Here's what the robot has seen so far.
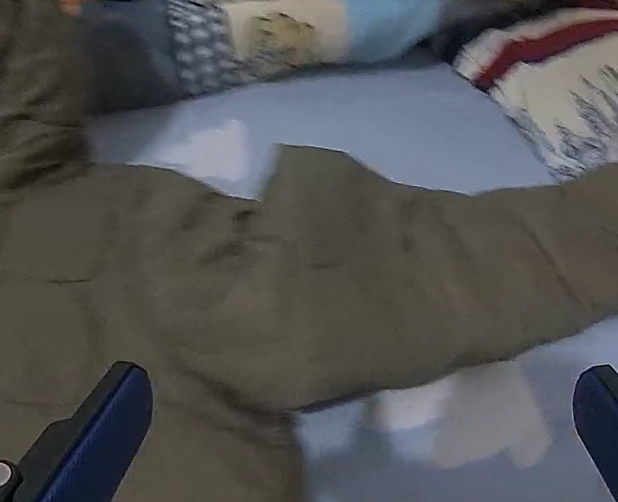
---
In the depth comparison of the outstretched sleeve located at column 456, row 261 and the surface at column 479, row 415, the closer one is the surface at column 479, row 415.
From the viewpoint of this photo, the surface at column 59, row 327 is 0.34 m away.
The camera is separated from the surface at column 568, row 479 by 0.29 m.
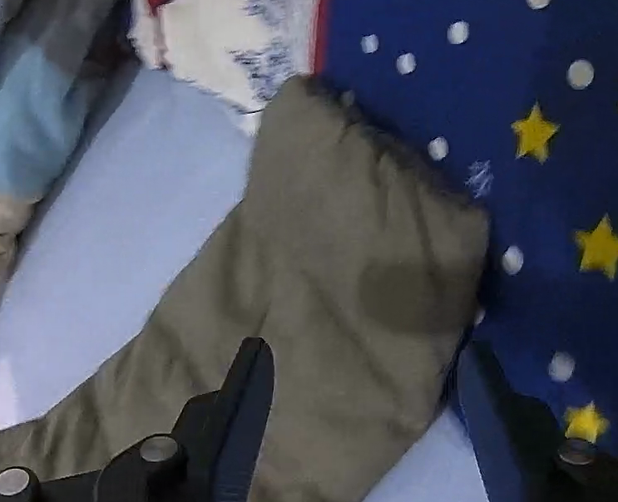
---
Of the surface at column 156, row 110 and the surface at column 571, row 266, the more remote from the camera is the surface at column 156, row 110.
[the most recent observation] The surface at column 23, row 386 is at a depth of 0.41 m.
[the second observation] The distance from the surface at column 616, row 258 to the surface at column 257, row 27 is 0.25 m.
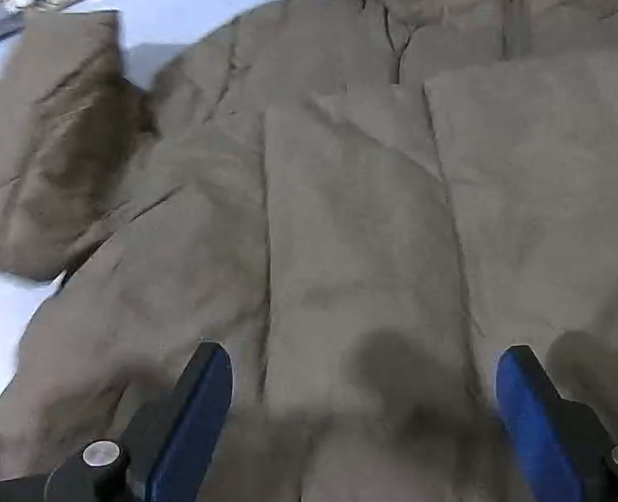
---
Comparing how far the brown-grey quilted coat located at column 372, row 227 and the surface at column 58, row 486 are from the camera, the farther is the brown-grey quilted coat located at column 372, row 227.
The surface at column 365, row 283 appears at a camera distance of 0.19 m.
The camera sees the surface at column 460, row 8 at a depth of 0.25 m.
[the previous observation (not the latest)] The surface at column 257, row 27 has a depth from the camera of 0.30 m.
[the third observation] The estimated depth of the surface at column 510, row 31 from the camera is 0.23 m.
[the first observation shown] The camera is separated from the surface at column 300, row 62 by 0.57 m.
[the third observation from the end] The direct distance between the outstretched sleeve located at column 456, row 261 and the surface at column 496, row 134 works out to 0.28 m.
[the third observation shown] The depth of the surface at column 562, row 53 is 0.21 m.
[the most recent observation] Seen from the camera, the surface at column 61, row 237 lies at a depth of 0.25 m.
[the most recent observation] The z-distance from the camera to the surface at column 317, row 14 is 0.29 m.
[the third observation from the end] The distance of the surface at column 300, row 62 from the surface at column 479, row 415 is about 0.43 m.
